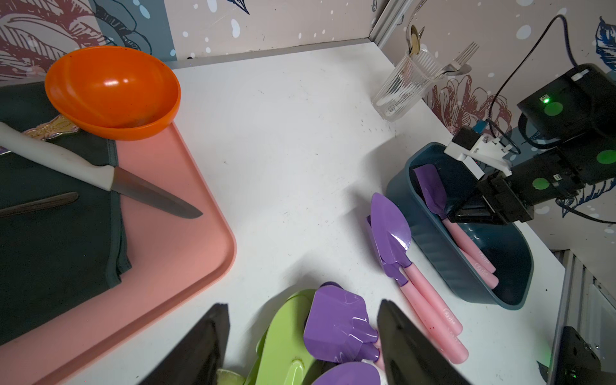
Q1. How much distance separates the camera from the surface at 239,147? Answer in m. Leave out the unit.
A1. 0.320

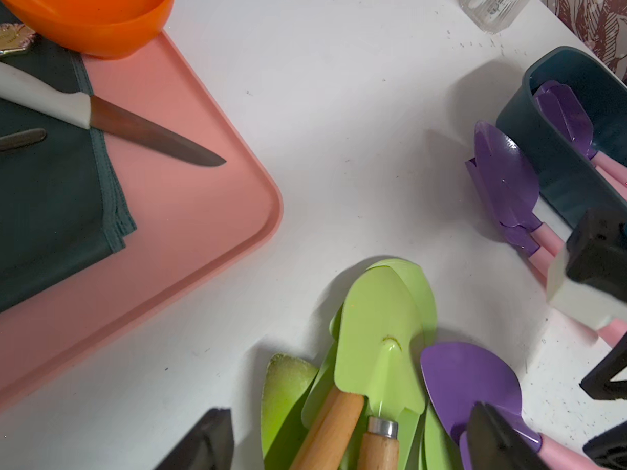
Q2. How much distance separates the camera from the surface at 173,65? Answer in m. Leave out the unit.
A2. 0.306

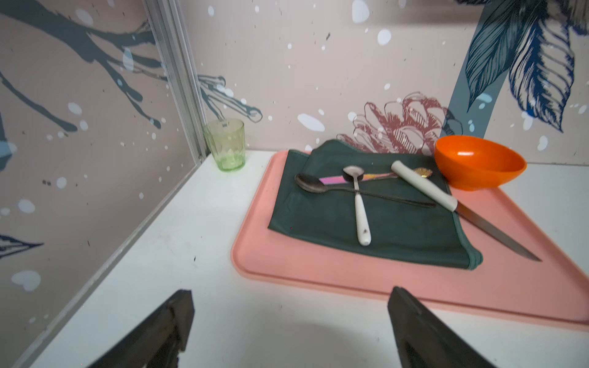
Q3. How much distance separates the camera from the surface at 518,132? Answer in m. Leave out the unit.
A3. 0.429

